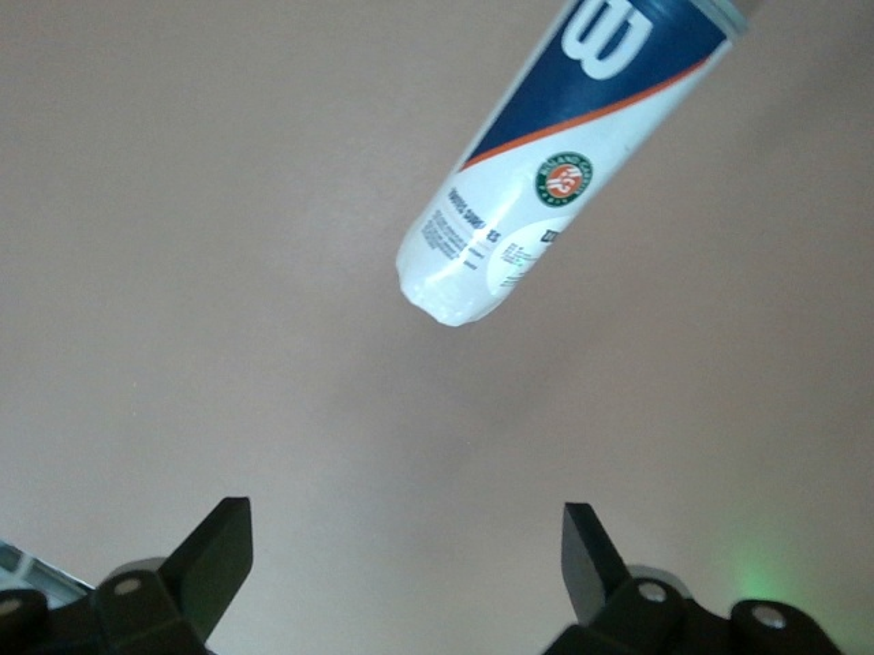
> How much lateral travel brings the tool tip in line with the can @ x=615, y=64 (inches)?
3.4 inches to the right
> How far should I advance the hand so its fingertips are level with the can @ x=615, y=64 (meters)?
0.080 meters
